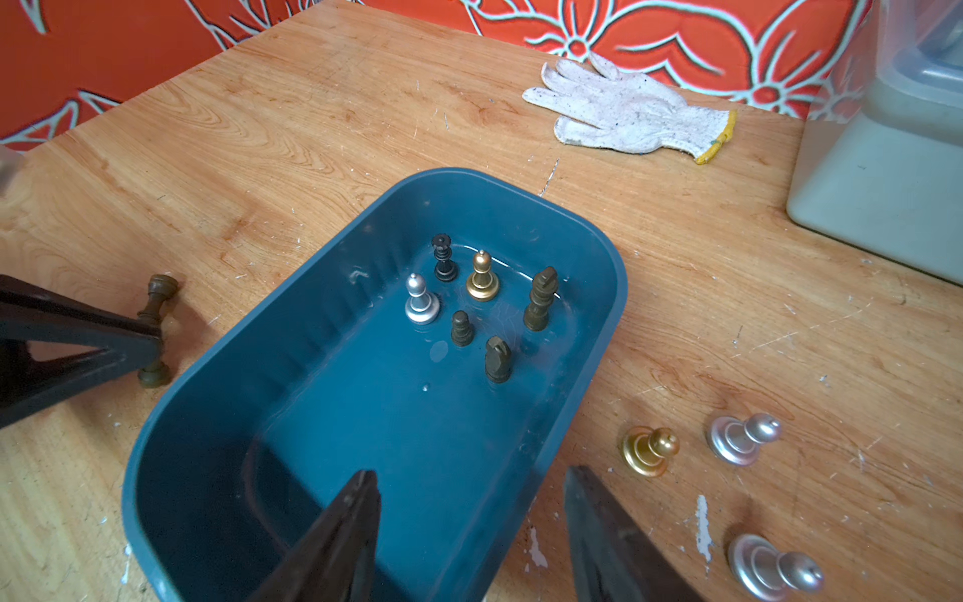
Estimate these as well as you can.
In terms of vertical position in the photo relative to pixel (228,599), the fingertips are further up.
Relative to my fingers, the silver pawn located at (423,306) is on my left.
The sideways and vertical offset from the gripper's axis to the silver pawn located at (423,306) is 3.6 cm to the left and 2.7 cm down.
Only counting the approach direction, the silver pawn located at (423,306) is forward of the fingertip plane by 14.8 cm.
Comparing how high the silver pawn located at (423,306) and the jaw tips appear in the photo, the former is higher.
